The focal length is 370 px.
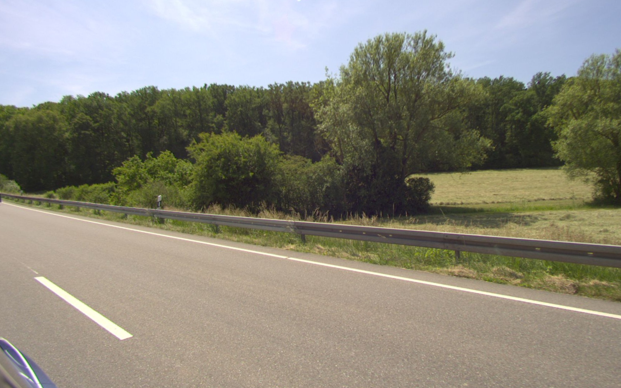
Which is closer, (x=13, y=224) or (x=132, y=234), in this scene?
(x=132, y=234)

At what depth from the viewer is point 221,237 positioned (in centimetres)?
1104

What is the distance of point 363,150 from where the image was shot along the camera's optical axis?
27.2m

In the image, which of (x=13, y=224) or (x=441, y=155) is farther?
(x=441, y=155)

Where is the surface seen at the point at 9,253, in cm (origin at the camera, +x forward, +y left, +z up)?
(915, 726, -139)

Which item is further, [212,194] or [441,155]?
[441,155]

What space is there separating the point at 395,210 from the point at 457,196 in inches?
703

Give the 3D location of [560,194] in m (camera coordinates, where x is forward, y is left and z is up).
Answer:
(40.40, -27.94, -0.07)

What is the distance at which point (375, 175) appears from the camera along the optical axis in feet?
98.4

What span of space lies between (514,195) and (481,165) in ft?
53.3

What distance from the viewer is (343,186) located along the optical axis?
2883 cm

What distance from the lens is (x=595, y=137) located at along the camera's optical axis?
28.3 meters

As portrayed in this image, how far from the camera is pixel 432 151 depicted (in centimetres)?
3349

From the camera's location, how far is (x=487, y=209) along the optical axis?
29317 millimetres

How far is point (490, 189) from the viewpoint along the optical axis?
175 feet

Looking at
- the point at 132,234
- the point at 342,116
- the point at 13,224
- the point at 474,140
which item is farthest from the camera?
the point at 474,140

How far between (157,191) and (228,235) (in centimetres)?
1684

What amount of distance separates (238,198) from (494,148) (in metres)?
19.9

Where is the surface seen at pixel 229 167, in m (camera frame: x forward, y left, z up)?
(26.23, 5.74, 1.83)

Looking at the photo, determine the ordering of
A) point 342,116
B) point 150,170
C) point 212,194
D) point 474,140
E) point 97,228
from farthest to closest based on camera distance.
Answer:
point 150,170 > point 474,140 > point 342,116 > point 212,194 > point 97,228

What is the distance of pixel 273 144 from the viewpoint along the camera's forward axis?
98.2 feet

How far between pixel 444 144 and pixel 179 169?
27.2 m

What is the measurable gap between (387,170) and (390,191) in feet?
5.73
